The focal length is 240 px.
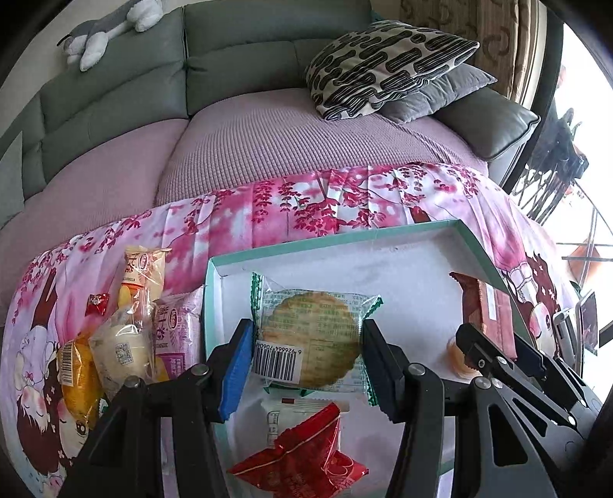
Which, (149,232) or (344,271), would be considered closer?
(344,271)

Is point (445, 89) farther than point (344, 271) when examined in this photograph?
Yes

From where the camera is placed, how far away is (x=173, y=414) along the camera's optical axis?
48 millimetres

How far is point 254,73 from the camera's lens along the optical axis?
641 mm

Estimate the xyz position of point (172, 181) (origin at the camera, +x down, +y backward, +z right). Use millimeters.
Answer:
(-128, -376, -247)

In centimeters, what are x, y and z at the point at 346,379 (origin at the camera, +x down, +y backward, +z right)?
(6.3, -10.1, 1.9)

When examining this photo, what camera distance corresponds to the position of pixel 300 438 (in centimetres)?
9.3

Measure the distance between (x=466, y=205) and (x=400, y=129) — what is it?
24.0 centimetres

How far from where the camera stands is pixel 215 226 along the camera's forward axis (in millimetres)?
275

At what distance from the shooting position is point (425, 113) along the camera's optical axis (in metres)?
0.470

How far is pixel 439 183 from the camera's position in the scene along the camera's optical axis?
341 mm

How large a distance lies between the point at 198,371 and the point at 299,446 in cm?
7.1

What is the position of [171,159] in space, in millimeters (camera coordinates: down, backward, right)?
(-209, -448, -305)

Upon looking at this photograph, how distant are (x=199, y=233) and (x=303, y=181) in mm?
159

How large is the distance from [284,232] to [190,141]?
1.263ft

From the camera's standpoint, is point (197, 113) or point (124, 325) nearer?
point (124, 325)

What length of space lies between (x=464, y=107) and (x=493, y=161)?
172 mm

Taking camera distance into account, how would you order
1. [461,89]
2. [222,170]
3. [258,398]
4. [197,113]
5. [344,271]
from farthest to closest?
1. [197,113]
2. [461,89]
3. [222,170]
4. [344,271]
5. [258,398]

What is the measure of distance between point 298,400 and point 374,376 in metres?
0.094

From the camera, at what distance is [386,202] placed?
30.4 centimetres

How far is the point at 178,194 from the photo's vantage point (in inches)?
14.03

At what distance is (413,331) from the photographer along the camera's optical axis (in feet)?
0.634

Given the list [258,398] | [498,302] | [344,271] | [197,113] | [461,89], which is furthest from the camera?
[197,113]
